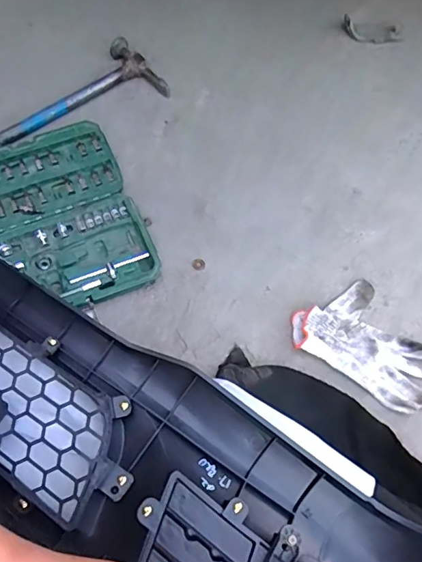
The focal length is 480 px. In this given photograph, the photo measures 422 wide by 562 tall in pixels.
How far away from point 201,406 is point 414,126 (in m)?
0.586

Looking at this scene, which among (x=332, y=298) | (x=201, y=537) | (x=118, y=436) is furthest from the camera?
(x=332, y=298)

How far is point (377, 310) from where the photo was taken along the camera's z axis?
66.2cm

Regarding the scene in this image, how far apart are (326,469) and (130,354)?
24.2cm

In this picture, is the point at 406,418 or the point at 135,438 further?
the point at 406,418

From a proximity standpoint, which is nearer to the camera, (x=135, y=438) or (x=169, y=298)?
(x=135, y=438)

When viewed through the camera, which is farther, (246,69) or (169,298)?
(246,69)

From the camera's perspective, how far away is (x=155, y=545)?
17.61 inches

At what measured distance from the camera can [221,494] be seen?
19.36 inches

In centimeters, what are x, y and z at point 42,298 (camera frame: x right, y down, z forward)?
(-20.6, 2.1, 57.1)

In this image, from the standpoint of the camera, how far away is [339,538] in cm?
48.8

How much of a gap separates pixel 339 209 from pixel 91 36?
538 mm

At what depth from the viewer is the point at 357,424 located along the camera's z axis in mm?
554

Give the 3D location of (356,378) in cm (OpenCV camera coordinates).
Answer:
(17.3, 11.9, 60.1)

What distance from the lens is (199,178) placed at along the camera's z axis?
73.8 cm

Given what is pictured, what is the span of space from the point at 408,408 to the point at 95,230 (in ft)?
1.480

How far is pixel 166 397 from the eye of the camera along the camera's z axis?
1.786ft

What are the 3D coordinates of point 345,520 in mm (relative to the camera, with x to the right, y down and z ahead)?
(135, 244, 496)

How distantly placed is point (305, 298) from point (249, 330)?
3.49 inches

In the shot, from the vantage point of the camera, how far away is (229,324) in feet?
2.075

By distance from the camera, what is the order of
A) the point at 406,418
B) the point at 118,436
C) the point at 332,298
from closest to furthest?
the point at 118,436 → the point at 406,418 → the point at 332,298

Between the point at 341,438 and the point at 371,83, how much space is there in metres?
0.614

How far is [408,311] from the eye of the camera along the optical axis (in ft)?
2.184
